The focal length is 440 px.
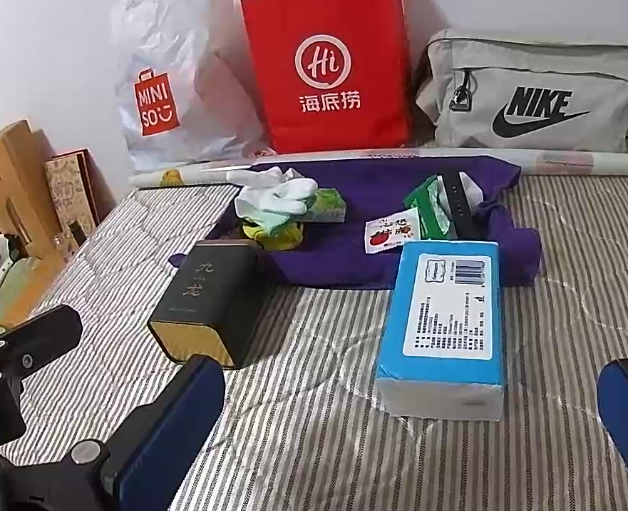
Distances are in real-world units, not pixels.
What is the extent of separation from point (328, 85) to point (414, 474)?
53.8cm

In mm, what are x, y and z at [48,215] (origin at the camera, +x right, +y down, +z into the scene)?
(-724, -91, 1021)

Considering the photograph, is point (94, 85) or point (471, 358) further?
point (94, 85)

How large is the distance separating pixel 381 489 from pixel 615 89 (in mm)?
585

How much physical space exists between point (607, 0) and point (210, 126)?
68.8 cm

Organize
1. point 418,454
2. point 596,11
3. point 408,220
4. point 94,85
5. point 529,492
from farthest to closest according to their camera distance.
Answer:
point 94,85
point 596,11
point 408,220
point 418,454
point 529,492

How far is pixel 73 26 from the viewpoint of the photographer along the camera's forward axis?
77.1 centimetres

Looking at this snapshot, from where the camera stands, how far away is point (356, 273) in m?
0.441

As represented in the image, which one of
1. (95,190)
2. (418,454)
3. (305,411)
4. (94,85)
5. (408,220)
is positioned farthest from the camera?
(95,190)

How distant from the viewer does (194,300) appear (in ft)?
1.292

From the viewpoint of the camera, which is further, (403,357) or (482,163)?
(482,163)

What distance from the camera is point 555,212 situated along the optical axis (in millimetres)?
483

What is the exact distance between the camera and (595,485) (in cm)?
23.6

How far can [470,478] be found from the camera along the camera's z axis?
27.5 centimetres

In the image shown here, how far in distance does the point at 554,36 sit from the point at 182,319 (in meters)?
0.595

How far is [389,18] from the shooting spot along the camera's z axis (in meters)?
0.545

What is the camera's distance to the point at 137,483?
0.076m

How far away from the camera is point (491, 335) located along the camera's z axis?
29.8cm

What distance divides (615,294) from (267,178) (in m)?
0.408

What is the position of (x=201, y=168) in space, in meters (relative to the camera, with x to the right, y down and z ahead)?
(-0.187, -0.136, 0.691)

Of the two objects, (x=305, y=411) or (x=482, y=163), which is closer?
(x=305, y=411)

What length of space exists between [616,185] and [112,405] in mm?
678

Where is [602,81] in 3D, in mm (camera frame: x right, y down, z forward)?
(394, -246, 482)
